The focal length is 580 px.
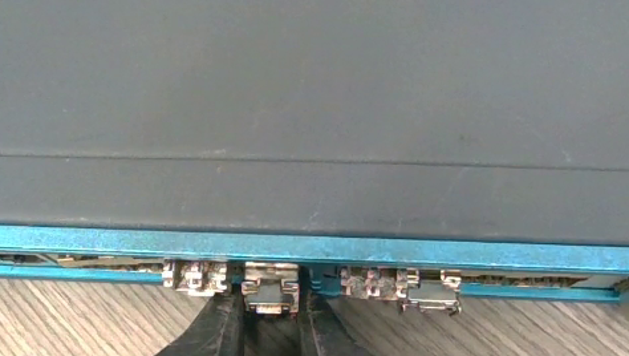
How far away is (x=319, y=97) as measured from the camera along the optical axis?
0.12 meters

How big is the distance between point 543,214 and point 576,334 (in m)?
0.05

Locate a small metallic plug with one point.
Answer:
[271,288]

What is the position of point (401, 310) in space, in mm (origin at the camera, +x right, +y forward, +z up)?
(23, 150, -35)

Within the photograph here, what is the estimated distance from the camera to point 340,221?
11.5 cm

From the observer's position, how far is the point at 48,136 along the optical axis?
0.12m

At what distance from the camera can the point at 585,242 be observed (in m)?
0.11

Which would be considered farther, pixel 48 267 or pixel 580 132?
pixel 48 267

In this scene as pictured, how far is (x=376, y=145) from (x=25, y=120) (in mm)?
76

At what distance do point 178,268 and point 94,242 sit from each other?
19 mm

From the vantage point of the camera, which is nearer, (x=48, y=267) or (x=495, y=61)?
(x=495, y=61)

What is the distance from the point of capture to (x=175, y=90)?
12.6 centimetres

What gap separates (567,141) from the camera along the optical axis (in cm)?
12.1

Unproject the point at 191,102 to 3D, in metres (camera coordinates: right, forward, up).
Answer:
(-0.027, 0.125, 0.016)

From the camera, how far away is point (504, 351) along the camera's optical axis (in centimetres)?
14.6

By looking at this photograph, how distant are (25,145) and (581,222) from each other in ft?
0.38

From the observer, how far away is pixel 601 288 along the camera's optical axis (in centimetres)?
14.6
